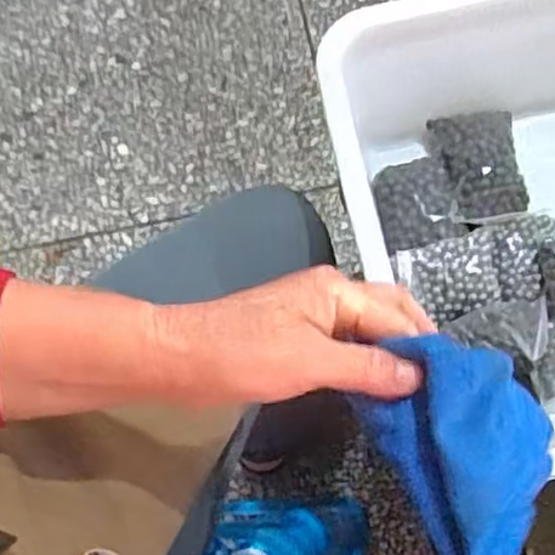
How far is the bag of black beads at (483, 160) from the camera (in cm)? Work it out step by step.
Opposite edges: (462, 114), (485, 219)
Actual size ~ 8.9 cm
Apparent size = sqrt((485 - 462)**2 + (219 - 114)**2) = 107 px
Focal length ~ 760 px
Depth = focal length * actual size / apparent size = 760 * 8.9 / 107 = 63.2 cm
